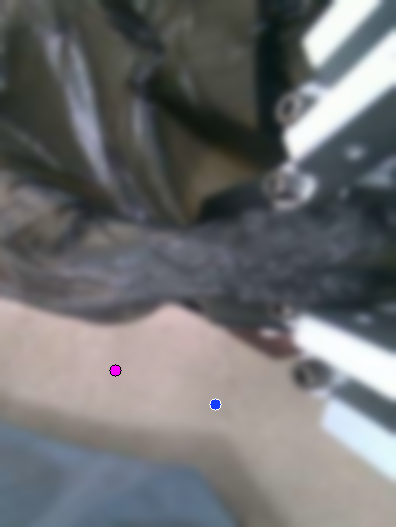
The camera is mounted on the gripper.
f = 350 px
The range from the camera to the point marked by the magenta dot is 60.5 cm.
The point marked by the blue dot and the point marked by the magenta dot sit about 16.3 cm from each other.
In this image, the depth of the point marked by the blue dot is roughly 50.6 cm.
